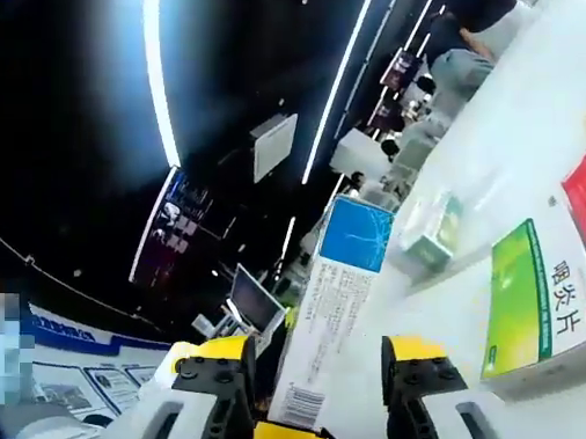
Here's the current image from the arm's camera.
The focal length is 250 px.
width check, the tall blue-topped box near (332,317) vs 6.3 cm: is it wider No.
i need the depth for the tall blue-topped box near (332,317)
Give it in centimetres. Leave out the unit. 10.7
